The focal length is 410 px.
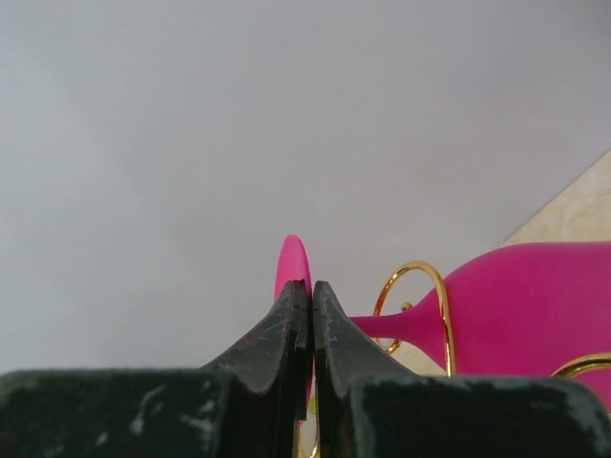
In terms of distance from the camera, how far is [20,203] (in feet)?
1.633

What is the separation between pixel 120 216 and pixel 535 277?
1.590 ft

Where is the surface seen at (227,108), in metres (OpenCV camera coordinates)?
(-0.079, -0.123, 0.425)

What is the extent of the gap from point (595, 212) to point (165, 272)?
1.833 ft

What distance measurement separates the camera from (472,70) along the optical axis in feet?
1.324

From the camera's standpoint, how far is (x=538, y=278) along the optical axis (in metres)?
0.158

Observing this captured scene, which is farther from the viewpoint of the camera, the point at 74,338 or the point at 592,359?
the point at 74,338

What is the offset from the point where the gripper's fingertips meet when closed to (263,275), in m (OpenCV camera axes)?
(-0.062, 0.047, 0.464)

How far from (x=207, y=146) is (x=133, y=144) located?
79 mm

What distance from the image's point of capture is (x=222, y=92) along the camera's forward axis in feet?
1.355

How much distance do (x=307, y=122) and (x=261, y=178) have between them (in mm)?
92

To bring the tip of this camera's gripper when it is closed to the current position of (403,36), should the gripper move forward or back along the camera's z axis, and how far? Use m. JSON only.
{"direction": "forward", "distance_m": 0.231}

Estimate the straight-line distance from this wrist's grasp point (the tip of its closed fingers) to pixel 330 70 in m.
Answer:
0.308

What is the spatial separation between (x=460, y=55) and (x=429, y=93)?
0.150 feet

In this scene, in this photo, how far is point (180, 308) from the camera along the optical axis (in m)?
0.659

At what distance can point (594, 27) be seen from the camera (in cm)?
37.6

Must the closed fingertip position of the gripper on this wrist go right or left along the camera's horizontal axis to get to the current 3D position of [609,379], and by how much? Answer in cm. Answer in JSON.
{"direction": "right", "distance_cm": 10.7}

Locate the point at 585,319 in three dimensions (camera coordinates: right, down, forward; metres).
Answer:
(0.103, 0.033, 0.146)

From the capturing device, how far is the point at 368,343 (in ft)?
0.292

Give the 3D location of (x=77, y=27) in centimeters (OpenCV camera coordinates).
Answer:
(-19.8, -17.6, 36.4)

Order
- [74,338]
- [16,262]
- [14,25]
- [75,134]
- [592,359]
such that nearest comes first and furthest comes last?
[592,359]
[14,25]
[75,134]
[16,262]
[74,338]

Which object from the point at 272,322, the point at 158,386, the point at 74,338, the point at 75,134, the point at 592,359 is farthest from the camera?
the point at 74,338

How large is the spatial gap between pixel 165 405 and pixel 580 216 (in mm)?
561

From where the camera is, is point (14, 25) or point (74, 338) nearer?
point (14, 25)

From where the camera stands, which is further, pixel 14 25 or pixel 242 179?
pixel 242 179

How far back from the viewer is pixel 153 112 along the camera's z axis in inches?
16.71

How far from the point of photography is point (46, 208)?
0.504m
